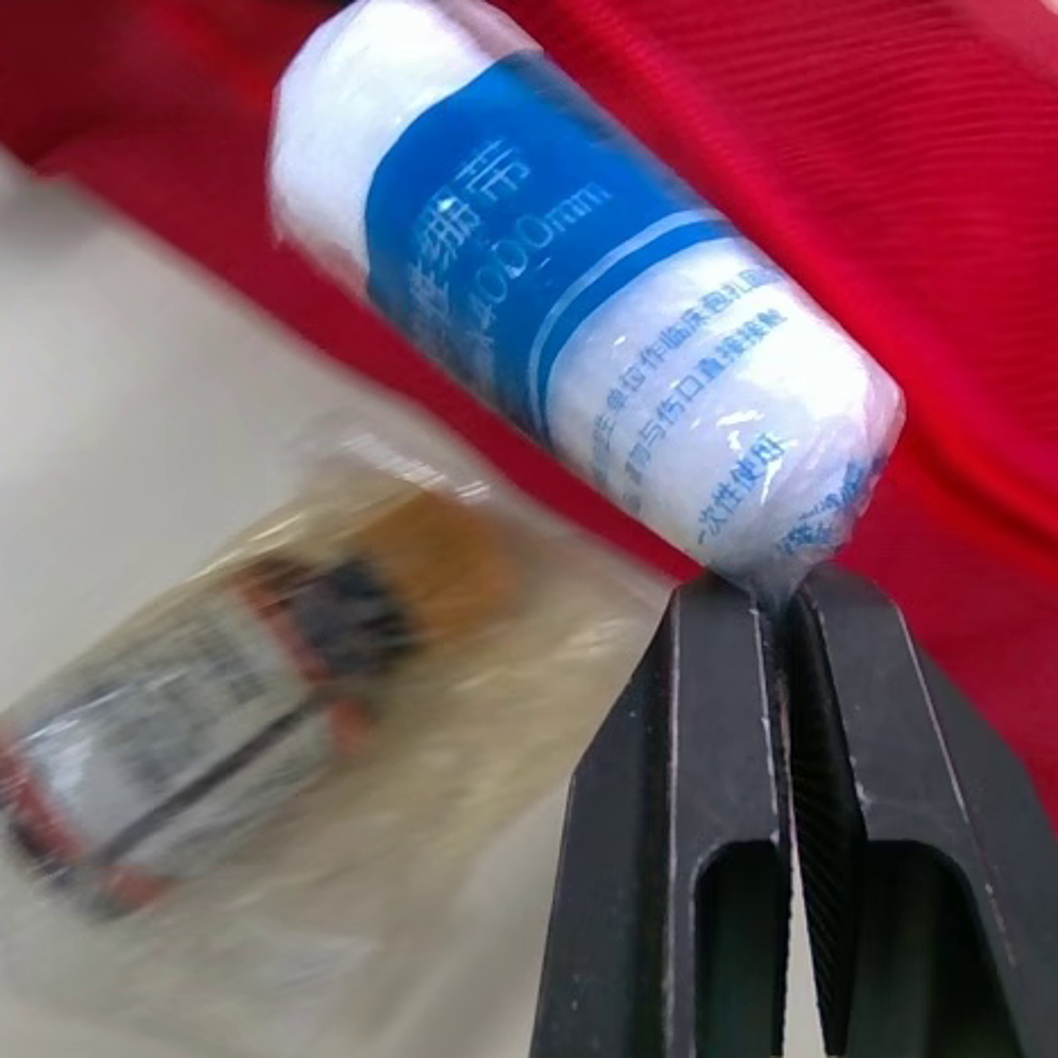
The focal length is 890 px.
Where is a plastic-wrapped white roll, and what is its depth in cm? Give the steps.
Position in the image: (447, 171)
Edge pixels: (303, 48), (856, 513)
Size in pixels = sqrt((856 - 303)^2 + (513 - 48)^2) = 723 px
True size: about 7.8 cm
Depth = focal length * true size / size in pixels = 890 * 7.8 / 723 = 9.6 cm
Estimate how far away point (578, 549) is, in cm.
13.8
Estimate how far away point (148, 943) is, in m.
0.11
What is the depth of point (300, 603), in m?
0.11
